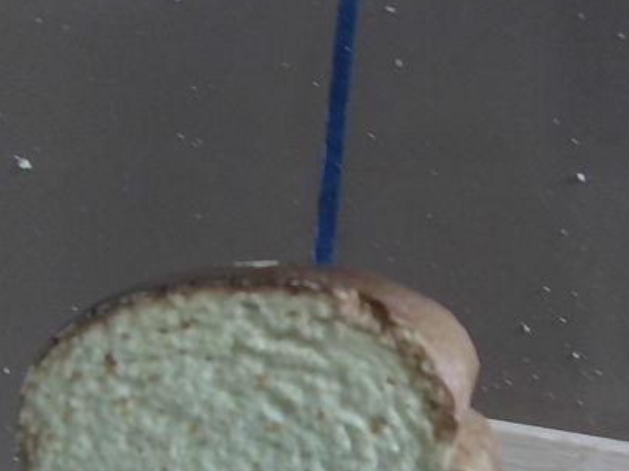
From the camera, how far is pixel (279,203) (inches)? 13.5
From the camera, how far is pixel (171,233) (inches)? 14.6
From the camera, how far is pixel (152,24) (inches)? 15.2
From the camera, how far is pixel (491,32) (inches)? 11.8
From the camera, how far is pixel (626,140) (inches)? 10.7
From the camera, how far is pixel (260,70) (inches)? 13.9
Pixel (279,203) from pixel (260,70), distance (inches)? 2.5
